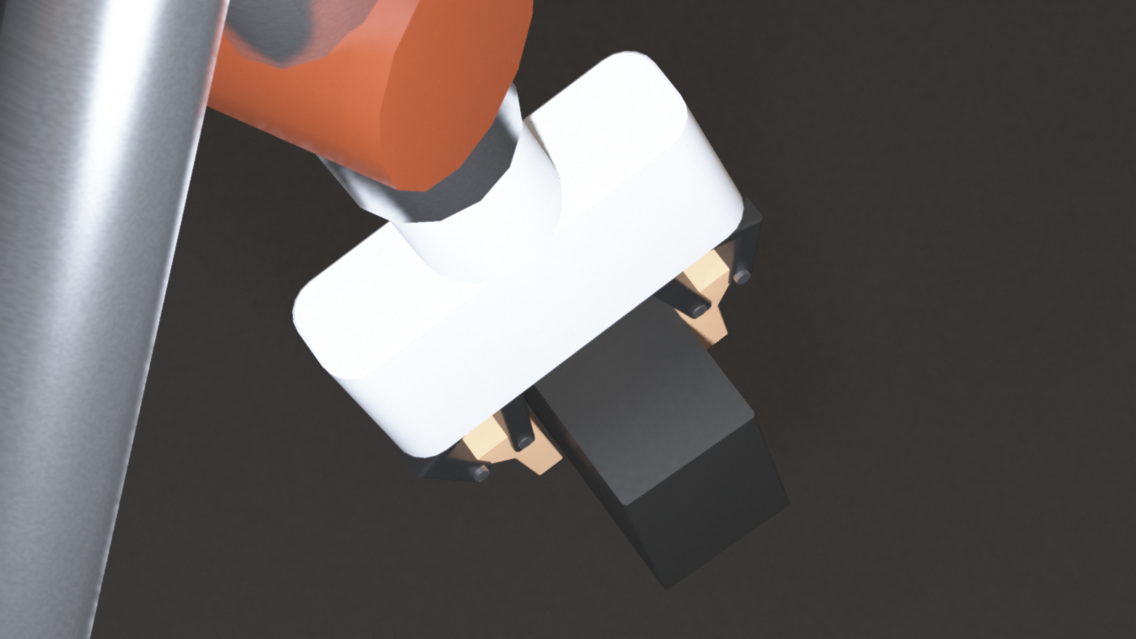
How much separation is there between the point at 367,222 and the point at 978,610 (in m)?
0.355

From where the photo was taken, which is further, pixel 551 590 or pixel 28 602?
pixel 551 590

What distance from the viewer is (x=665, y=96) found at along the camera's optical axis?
3.275ft

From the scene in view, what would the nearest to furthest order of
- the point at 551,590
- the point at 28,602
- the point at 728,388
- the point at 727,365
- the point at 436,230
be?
the point at 28,602
the point at 436,230
the point at 728,388
the point at 551,590
the point at 727,365

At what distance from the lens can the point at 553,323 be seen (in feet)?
3.378

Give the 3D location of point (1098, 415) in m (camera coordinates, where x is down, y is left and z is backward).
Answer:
(0.042, -0.231, -1.721)

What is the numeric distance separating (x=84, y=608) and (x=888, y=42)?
120.2 cm

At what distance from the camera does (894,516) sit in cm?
163.3

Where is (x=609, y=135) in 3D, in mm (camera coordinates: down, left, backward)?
(-47, -11, -999)

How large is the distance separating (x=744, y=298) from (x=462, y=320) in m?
0.769

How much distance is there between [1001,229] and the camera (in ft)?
6.058

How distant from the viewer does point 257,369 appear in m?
1.660

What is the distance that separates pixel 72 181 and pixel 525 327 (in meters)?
0.258

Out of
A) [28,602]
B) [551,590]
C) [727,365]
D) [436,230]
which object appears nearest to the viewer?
[28,602]

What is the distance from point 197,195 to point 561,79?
8.75 inches

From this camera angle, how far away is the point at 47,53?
2.537ft

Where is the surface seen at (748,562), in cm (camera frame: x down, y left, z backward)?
(9.8, -7.3, -159.2)

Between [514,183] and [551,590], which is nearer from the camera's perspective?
[514,183]

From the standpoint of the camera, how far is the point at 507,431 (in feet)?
3.520

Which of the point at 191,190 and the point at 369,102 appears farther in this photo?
the point at 191,190

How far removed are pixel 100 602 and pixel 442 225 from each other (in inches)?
23.17

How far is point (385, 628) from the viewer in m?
1.521

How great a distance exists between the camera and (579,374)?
108.5 centimetres
